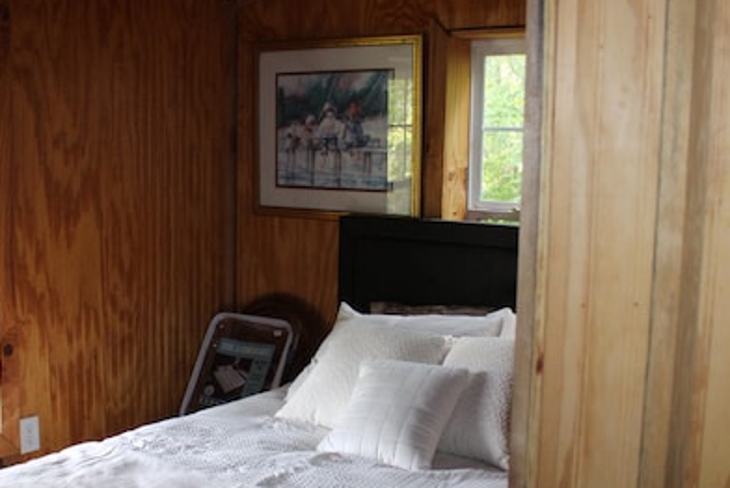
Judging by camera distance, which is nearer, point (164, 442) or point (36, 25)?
point (164, 442)

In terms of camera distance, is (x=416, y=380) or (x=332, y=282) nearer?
(x=416, y=380)

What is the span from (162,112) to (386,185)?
3.19ft

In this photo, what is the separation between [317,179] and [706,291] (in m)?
3.26

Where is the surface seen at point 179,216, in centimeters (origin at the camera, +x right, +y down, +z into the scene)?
(-79, -11, 418)

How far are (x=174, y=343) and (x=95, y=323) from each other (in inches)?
17.7

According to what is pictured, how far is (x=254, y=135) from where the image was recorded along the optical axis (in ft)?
14.2

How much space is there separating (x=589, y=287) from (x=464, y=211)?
293 cm

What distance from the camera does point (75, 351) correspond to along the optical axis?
374 centimetres

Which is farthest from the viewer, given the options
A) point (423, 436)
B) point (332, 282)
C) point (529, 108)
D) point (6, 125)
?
point (332, 282)

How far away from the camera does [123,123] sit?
3.89 m

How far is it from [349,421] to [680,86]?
2.17 m

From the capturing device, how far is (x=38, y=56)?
354cm

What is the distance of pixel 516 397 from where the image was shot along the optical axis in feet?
3.45

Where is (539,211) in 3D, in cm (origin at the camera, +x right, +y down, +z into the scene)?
(18, -3, 101)

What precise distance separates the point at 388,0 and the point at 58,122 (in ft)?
4.40

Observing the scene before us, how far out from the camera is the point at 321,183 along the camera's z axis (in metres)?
4.11

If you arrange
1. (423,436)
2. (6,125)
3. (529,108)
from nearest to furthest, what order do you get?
(529,108) < (423,436) < (6,125)

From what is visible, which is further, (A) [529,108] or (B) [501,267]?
(B) [501,267]

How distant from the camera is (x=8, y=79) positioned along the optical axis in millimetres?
3413

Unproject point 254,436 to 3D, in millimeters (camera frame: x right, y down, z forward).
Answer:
(-346, 602, 3051)

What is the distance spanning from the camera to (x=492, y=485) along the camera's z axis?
8.83 feet

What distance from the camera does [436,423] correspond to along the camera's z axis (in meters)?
2.88
